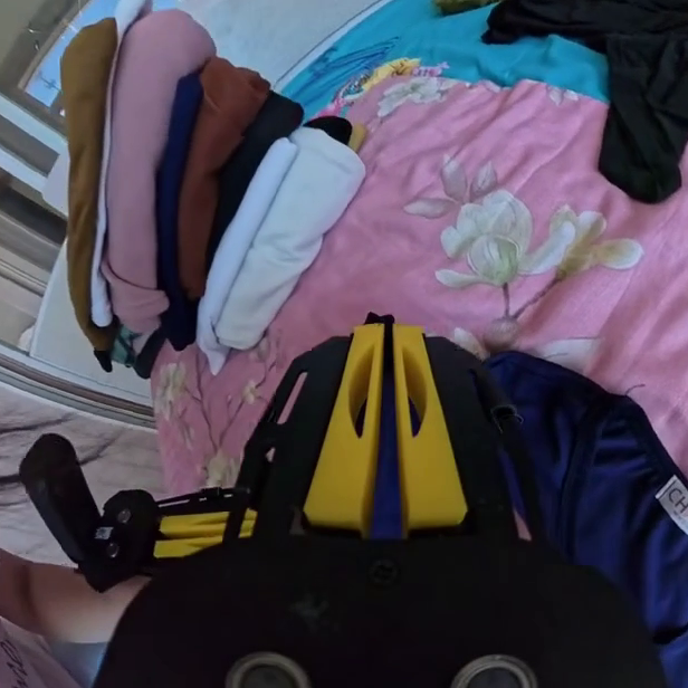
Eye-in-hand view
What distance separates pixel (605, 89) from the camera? About 18.3 cm.
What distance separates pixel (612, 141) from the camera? About 17.2 cm.
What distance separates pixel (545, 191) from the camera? About 20.6 cm.
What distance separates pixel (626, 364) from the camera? About 14.1 cm.
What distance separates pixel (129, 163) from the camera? About 22.4 cm.
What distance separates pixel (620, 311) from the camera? About 15.0 cm.
